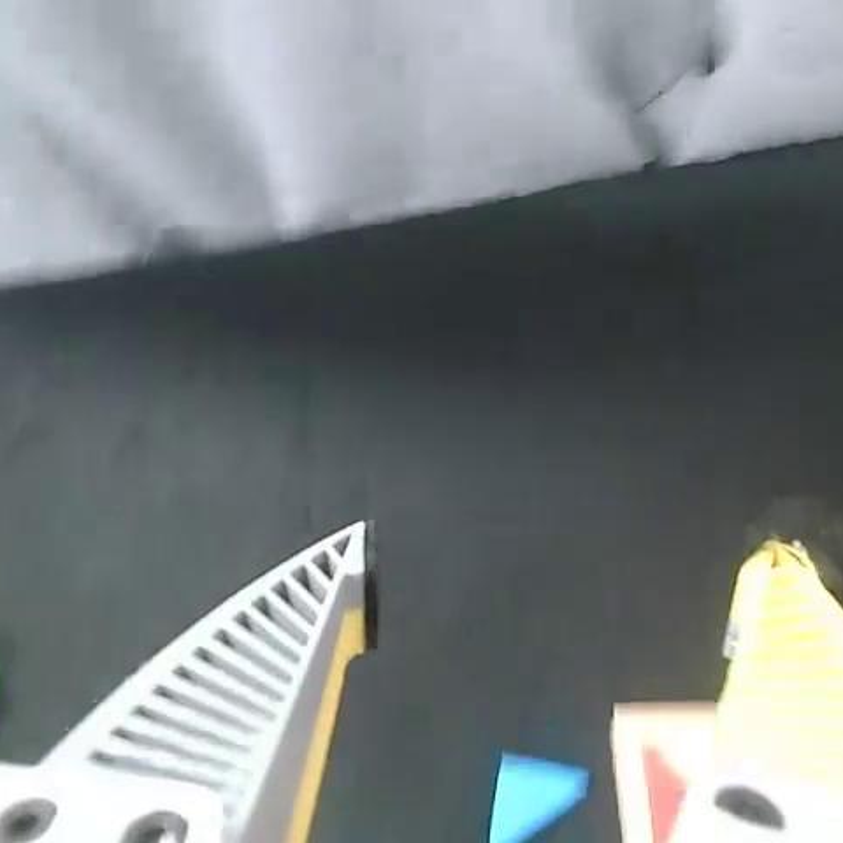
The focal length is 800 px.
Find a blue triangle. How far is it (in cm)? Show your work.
Position in the image: (538, 796)
Edge pixels: (492, 795), (569, 810)
Size in pixels = sqrt((569 - 492)^2 + (810 - 795)^2) = 78 px
Physical size: about 3.0 cm
Distance = focal length * physical size / size in pixels = 800 * 3.0 / 78 = 30.8 cm
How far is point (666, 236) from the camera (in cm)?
39.7
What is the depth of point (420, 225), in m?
0.430
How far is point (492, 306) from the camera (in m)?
0.403
